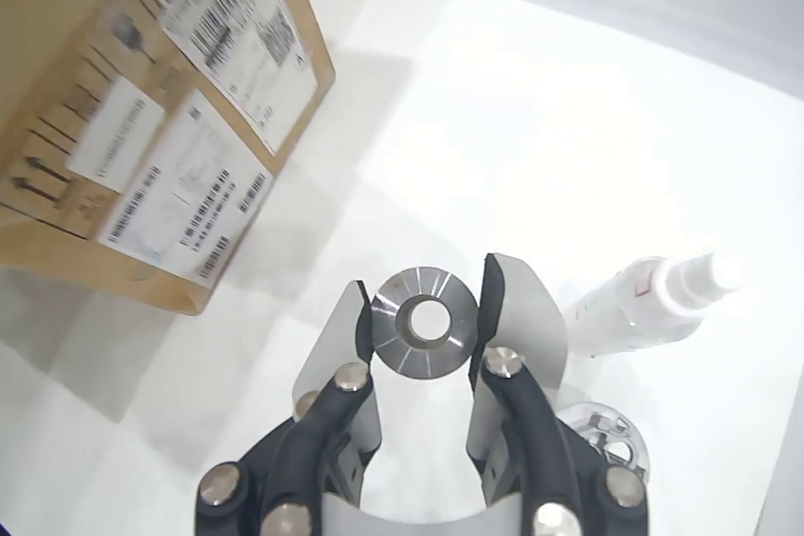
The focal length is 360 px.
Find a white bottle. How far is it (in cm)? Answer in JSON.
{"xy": [645, 307], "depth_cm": 14.7}
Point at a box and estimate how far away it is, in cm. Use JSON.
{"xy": [119, 59], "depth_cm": 15.7}
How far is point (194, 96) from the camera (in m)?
0.201
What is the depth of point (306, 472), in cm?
6.5
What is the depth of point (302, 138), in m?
0.300
